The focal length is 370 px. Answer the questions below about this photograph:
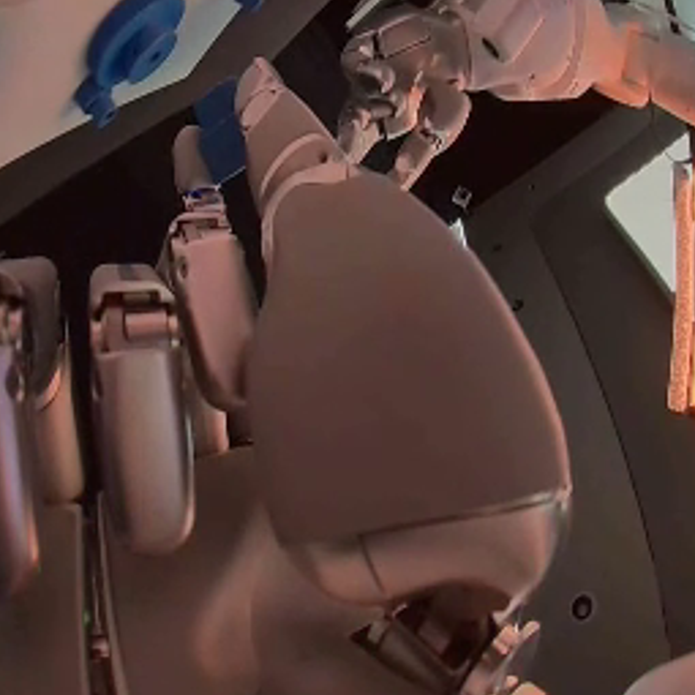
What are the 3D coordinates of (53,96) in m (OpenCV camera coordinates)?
(-0.152, -0.097, 0.128)

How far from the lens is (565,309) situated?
1.869 m

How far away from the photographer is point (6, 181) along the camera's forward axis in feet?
0.524

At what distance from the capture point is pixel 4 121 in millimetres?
105

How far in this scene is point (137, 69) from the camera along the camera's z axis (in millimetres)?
144

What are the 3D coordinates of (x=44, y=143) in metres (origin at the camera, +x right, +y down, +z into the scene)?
(-0.199, -0.098, 0.170)

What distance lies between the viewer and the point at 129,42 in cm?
12.9

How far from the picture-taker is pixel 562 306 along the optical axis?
6.191 ft

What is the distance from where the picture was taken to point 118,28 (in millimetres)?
117

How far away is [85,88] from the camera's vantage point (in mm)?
143

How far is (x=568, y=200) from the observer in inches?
87.17
